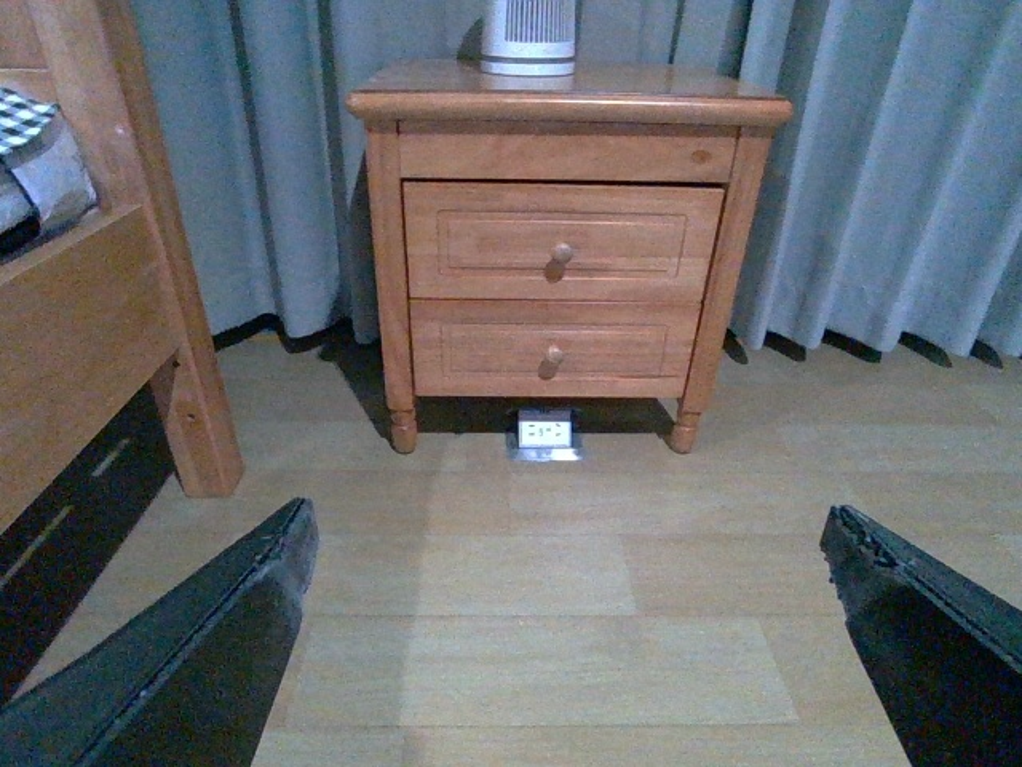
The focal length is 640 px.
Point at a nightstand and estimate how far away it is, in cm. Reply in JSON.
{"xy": [562, 219], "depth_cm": 75.3}
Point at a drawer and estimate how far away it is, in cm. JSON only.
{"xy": [484, 240], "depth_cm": 76.2}
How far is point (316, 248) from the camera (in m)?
1.05
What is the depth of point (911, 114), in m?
0.98
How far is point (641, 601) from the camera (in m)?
0.72
